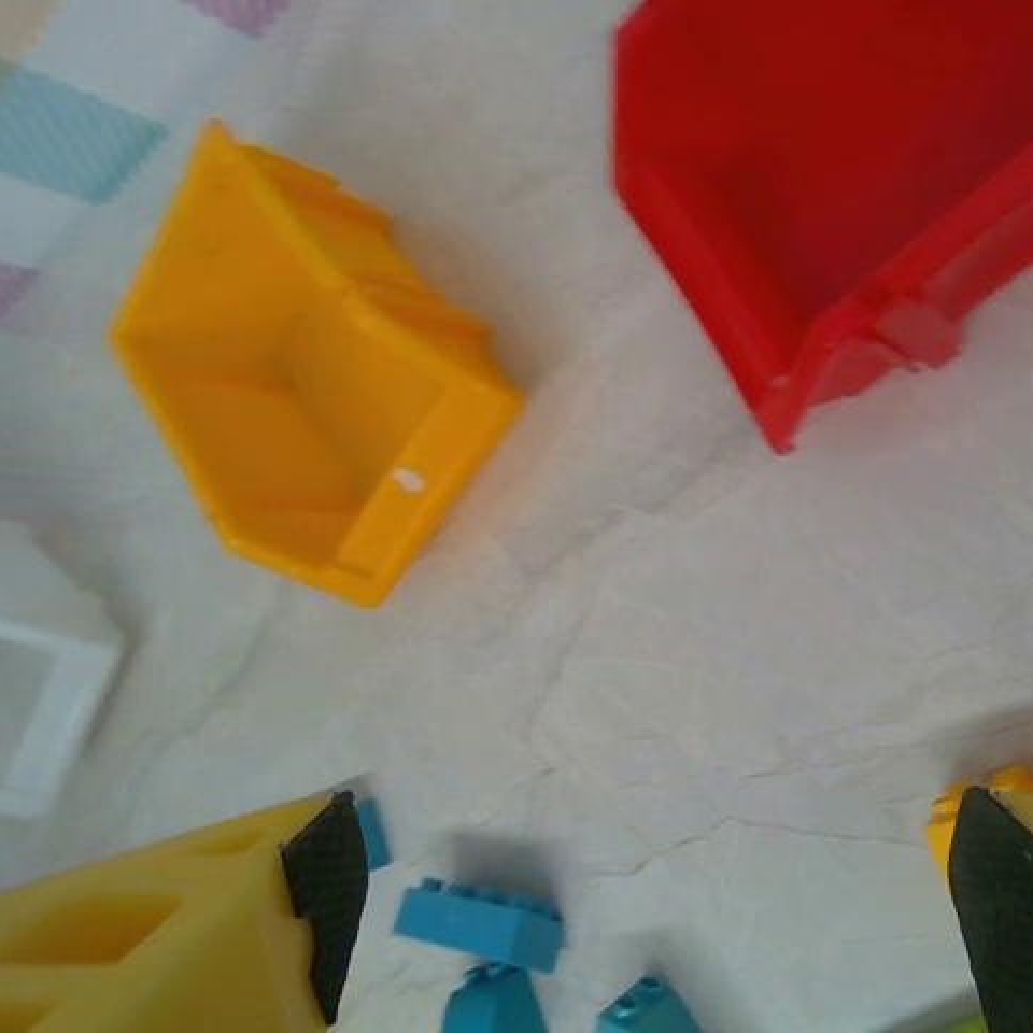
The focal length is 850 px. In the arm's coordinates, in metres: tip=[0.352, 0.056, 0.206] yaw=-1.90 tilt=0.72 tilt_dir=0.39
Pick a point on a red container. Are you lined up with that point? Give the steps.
Red container: at (909, 153)
Spot straight below the gripper: (971, 661)
Error right in the picture ≈ -0.012 m
Error up in the picture ≈ 0.165 m
Picture right, in the arm's axes = (cos(yaw), sin(yaw)) = (cos(-1.90), sin(-1.90)) = (-0.323, -0.946)
Picture up, in the arm's axes = (-sin(yaw), cos(yaw)) = (0.946, -0.323)
Move = error right × picture right + error up × picture up = -0.012 × (-0.323, -0.946) + 0.165 × (0.946, -0.323) = (0.160, -0.042) m
Target = tip + move = (0.352, 0.056) + (0.160, -0.042) = (0.512, 0.014) m
Length of the move = √(0.160² + (-0.042)²) = 0.165 m
Lined up (within 0.02 m)? 0.165 ≥ 0.02, so no
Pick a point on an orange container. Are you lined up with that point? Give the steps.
Orange container: at (308, 386)
Spot straight below the gripper: (971, 661)
Error right in the picture ≈ -0.312 m
Error up in the picture ≈ 0.125 m
Picture right, in the arm's axes = (cos(yaw), sin(yaw)) = (cos(-1.90), sin(-1.90)) = (-0.323, -0.946)
Picture up, in the arm's axes = (-sin(yaw), cos(yaw)) = (0.946, -0.323)
Move = error right × picture right + error up × picture up = -0.312 × (-0.323, -0.946) + 0.125 × (0.946, -0.323) = (0.219, 0.255) m
Target = tip + move = (0.352, 0.056) + (0.219, 0.255) = (0.571, 0.311) m
Length of the move = √(0.219² + 0.255²) = 0.336 m
Lined up (within 0.02 m)? 0.336 ≥ 0.02, so no
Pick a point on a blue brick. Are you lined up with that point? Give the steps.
Blue brick: at (480, 922)
Spot straight below the gripper: (971, 661)
Error right in the picture ≈ -0.179 m
Error up in the picture ≈ -0.107 m
Picture right, in the arm's axes = (cos(yaw), sin(yaw)) = (cos(-1.90), sin(-1.90)) = (-0.323, -0.946)
Picture up, in the arm's axes = (-sin(yaw), cos(yaw)) = (0.946, -0.323)
Move = error right × picture right + error up × picture up = -0.179 × (-0.323, -0.946) + (-0.107) × (0.946, -0.323) = (-0.043, 0.204) m
Target = tip + move = (0.352, 0.056) + (-0.043, 0.204) = (0.309, 0.260) m
Length of the move = √((-0.043)² + 0.204²) = 0.208 m
Lined up (within 0.02 m)? 0.208 ≥ 0.02, so no
